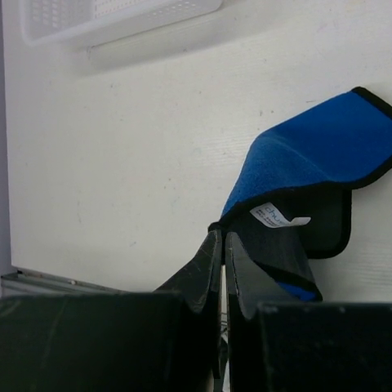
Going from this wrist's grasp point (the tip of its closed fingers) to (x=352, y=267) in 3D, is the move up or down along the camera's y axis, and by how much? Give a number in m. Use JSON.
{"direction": "down", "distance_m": 0.059}

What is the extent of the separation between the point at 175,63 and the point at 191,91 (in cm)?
5.4

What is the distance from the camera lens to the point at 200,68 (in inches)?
17.81

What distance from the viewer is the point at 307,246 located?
0.365 meters

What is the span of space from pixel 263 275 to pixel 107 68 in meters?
0.558

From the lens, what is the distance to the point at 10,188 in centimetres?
77.3

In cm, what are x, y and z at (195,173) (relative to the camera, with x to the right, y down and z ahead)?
(-0.1, -3.2, 46.3)

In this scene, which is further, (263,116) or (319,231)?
(263,116)

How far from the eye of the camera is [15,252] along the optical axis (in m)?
0.768

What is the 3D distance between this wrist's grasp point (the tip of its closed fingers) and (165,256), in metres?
0.364

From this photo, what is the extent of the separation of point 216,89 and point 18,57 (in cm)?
53.1

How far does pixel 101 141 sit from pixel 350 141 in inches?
16.65

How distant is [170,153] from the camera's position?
48.9 centimetres

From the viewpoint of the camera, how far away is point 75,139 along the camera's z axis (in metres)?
0.624

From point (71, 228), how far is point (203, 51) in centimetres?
40.9

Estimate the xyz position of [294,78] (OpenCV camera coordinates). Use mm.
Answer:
(117, -140, 373)

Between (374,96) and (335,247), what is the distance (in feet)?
0.547

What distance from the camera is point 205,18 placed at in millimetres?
445

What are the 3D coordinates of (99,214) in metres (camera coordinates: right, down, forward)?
(-0.171, 0.033, 0.590)

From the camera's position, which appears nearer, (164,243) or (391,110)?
(391,110)

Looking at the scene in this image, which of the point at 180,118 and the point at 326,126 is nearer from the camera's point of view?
the point at 326,126

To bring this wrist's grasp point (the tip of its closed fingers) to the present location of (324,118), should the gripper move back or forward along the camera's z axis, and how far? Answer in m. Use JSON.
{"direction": "forward", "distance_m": 0.182}

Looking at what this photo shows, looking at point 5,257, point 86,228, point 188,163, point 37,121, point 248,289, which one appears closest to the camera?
point 248,289

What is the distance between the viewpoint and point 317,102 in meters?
0.358

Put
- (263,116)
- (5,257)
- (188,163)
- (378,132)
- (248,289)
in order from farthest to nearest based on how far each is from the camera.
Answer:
(5,257) > (188,163) > (263,116) > (378,132) > (248,289)

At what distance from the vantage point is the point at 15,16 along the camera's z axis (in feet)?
2.410

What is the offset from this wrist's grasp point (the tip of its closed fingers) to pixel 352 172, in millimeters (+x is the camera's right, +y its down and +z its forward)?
(131, -43, 134)
